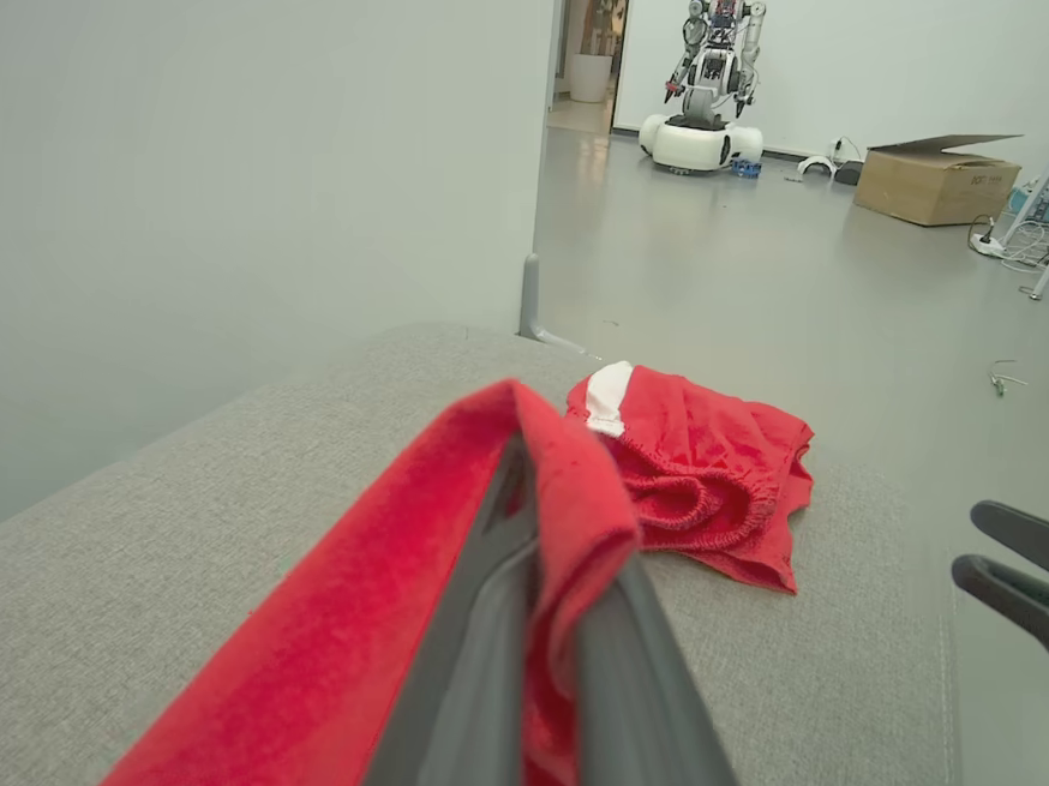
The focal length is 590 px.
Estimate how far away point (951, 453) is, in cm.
142.2
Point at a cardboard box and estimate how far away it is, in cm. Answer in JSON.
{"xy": [935, 179], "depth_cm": 378.0}
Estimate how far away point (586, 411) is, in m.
0.369
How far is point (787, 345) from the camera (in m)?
1.990
